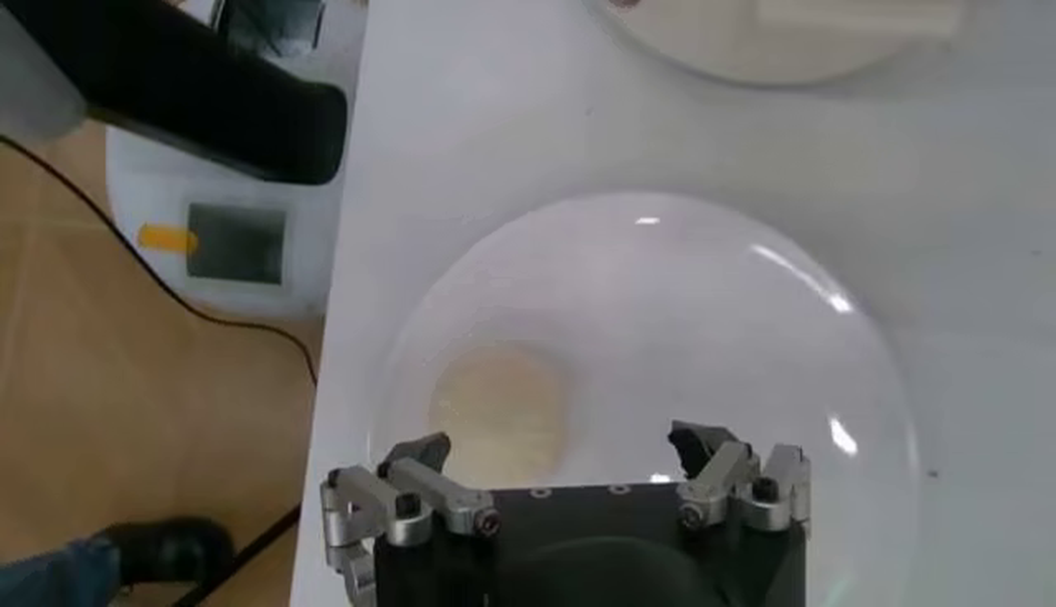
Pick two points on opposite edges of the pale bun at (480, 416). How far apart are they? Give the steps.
Actual span ≈ 8.3 cm
Endpoints: (429, 416), (566, 416)
Apparent span = 566 - 429 = 137 px
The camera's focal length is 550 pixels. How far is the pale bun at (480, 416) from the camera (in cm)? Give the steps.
Depth = focal length · actual span / apparent span = 550 · 8.3 / 137 = 33.3 cm
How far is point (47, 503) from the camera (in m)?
1.076
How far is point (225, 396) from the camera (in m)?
1.074
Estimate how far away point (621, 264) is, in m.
0.334
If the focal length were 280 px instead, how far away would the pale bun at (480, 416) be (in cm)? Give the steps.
Depth = focal length · actual span / apparent span = 280 · 8.3 / 137 = 17.0 cm
